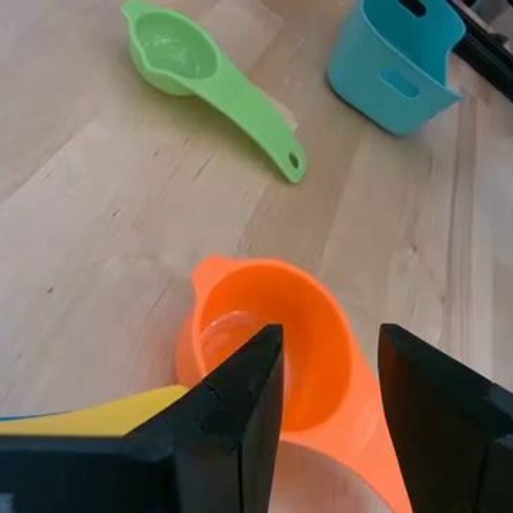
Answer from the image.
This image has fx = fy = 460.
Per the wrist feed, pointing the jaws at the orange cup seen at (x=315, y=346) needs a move down.
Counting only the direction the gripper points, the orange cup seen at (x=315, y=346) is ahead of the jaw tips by 3.3 in.
